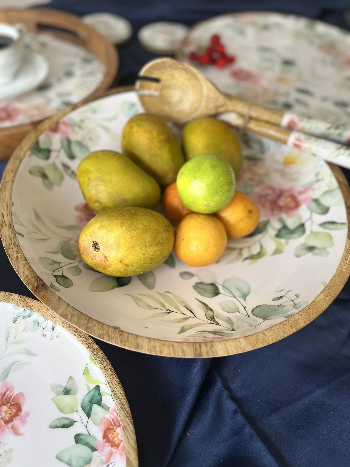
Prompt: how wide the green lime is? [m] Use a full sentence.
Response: To grasp the green lime, the gripper must open about 0.064m.

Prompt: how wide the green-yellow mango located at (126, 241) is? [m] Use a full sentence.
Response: To grasp the green-yellow mango located at (126, 241), the gripper must open about 0.070m.

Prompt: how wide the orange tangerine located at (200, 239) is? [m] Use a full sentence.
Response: To grasp the orange tangerine located at (200, 239), the gripper must open about 0.058m.

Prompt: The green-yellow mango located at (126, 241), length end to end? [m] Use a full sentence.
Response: At full length, the green-yellow mango located at (126, 241) measures close to 0.099m.

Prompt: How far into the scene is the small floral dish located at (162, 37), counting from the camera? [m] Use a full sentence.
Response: Relative to the camera, the small floral dish located at (162, 37) sits at a depth of 0.981m.

